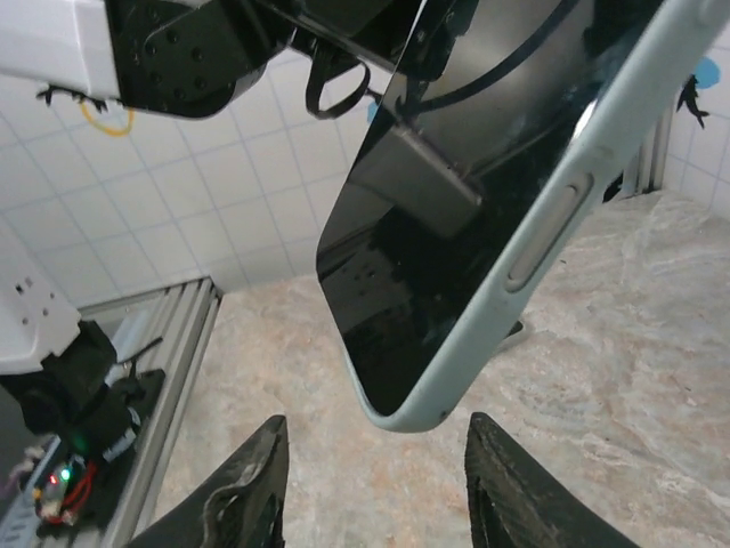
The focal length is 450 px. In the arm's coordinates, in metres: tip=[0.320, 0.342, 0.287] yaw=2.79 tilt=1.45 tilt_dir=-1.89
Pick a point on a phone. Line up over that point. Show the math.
Phone: pixel (485, 160)
Where the gripper would land: (379, 437)
Gap right in the image ≈ 0.030 m
Gap up in the image ≈ 0.020 m
Image right, in the arm's axes = (cos(yaw), sin(yaw)) = (cos(2.79), sin(2.79)) = (-0.939, 0.344)
Image up, in the arm's axes = (-sin(yaw), cos(yaw)) = (-0.344, -0.939)
Move = gap right × image right + gap up × image up = 0.030 × (-0.939, 0.344) + 0.020 × (-0.344, -0.939) = (-0.035, -0.008) m
Goal = tip + move = (0.320, 0.342) + (-0.035, -0.008) = (0.285, 0.334) m
Distance to move = √((-0.035)² + (-0.008)²) = 0.036 m
Lined up before the move (within 0.02 m)? 0.036 ≥ 0.02, so no
